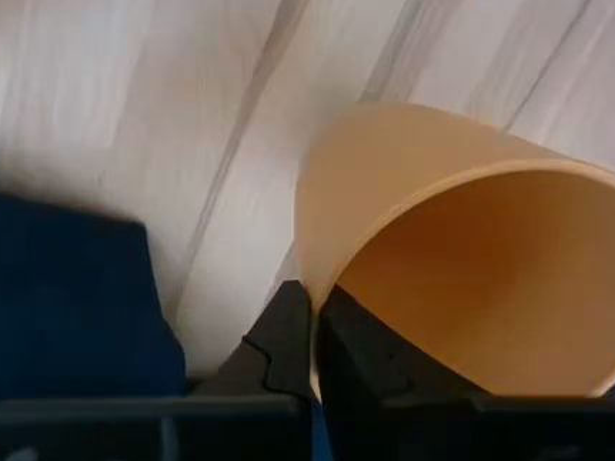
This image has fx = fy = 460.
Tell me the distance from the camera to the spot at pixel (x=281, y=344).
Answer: Around 7.4 cm
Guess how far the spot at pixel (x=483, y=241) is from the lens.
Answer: Around 15.7 cm
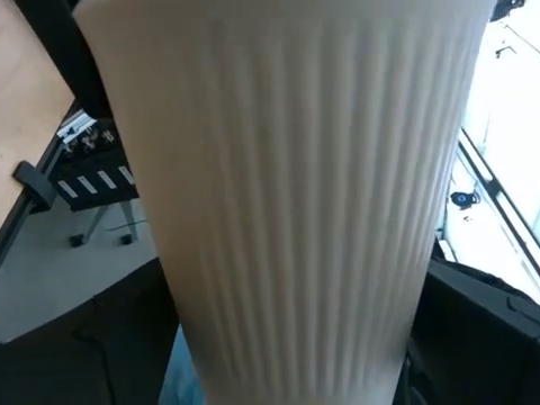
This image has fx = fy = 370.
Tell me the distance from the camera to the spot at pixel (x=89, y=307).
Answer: Around 6.8 cm
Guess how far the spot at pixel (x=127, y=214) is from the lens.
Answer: Around 208.6 cm
